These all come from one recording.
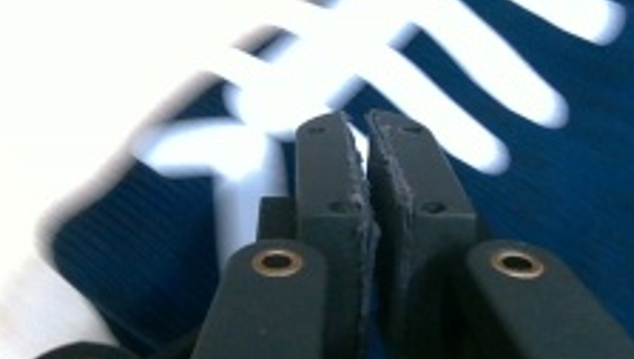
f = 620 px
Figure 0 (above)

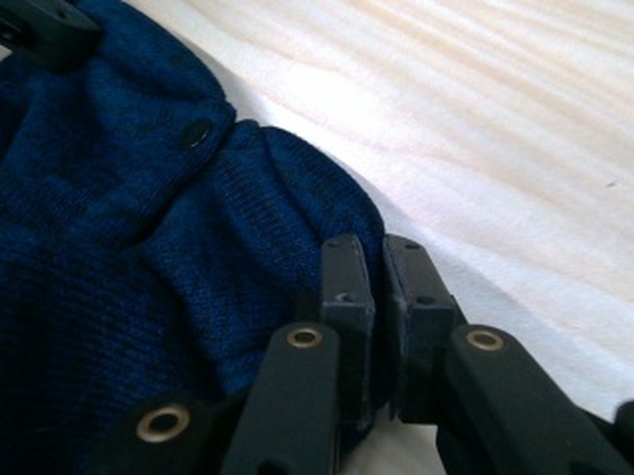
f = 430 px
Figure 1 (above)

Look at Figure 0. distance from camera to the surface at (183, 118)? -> 15.9 centimetres from the camera.
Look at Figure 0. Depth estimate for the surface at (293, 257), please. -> Close to 7.4 centimetres.
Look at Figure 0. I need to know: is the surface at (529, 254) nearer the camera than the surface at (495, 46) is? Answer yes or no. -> yes
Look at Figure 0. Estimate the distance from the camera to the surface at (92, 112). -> Close to 18.7 centimetres.
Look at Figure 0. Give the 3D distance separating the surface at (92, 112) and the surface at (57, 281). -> Looks like 5.2 centimetres.
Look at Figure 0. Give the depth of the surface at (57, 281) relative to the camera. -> Approximately 16.5 centimetres.
